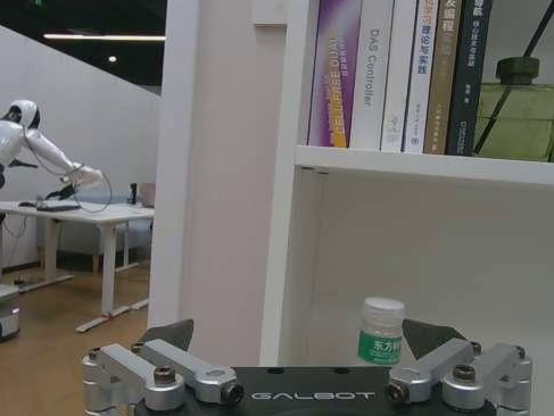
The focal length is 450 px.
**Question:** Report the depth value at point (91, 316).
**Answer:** Point (91, 316) sits about 304cm away.

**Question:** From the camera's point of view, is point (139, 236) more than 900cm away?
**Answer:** No

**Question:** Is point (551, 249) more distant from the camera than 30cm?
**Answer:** Yes

